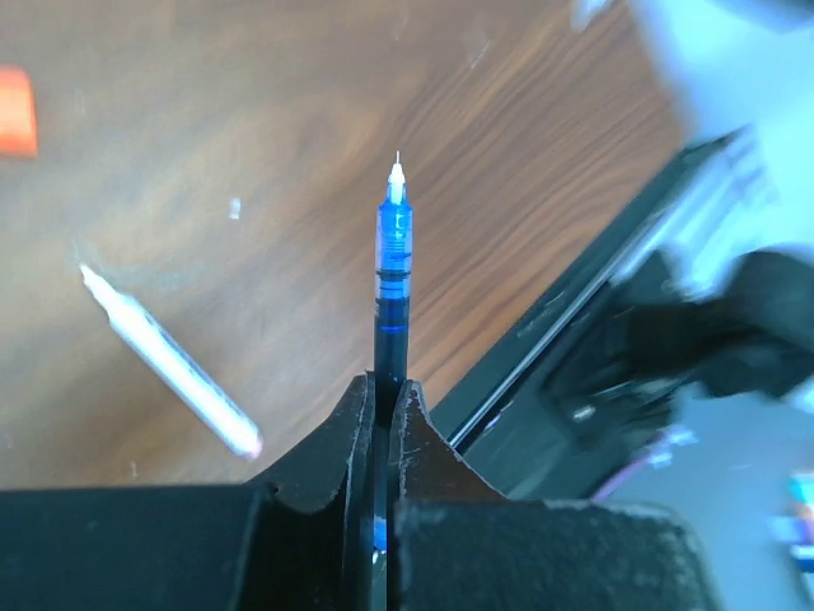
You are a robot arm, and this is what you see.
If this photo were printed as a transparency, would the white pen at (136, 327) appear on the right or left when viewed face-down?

right

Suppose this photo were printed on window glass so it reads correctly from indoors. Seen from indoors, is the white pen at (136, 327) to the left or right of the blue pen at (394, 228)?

left

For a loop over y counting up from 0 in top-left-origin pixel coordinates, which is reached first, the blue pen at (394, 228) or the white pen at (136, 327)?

the blue pen

